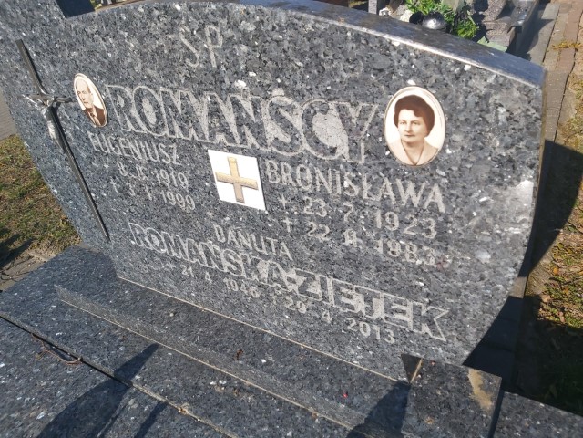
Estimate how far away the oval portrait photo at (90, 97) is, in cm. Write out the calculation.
Edges: (77, 73), (103, 127)
True size: about 15.9 cm
Size in pixels = sqrt((103 - 77)^2 + (127 - 73)^2) = 60 px
Focal length: about 440 px
Distance from the camera = focal length * true size / size in pixels = 440 * 15.9 / 60 = 116.6 cm
